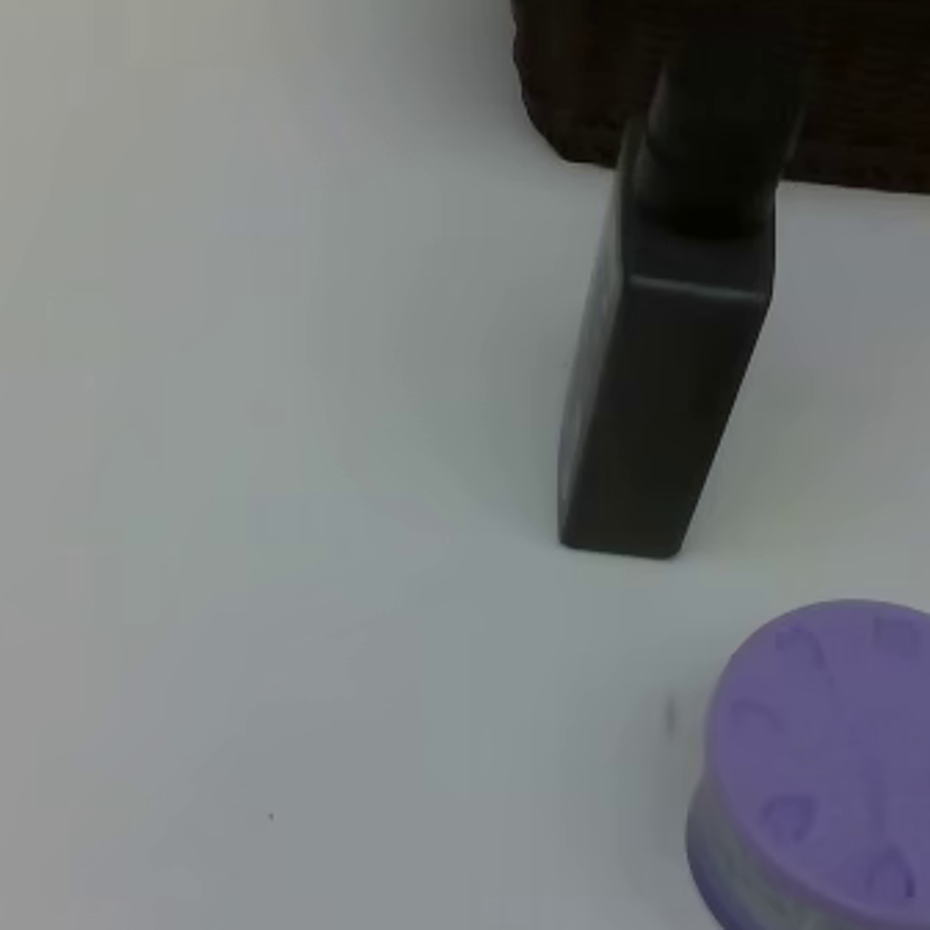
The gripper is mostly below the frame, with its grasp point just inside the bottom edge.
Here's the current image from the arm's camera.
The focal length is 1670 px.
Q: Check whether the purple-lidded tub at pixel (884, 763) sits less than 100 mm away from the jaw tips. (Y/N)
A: N
